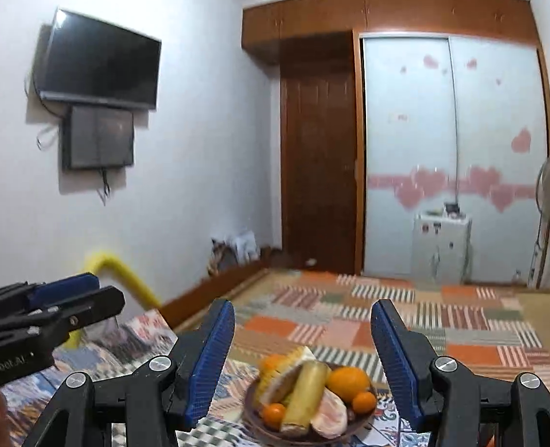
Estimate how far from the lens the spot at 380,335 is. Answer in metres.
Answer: 0.104
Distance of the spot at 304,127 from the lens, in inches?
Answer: 114.9
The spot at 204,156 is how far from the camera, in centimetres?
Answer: 210.0
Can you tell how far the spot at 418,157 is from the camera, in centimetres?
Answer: 197.6
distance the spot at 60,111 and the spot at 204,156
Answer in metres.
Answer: 1.166
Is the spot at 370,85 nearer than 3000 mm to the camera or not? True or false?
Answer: true
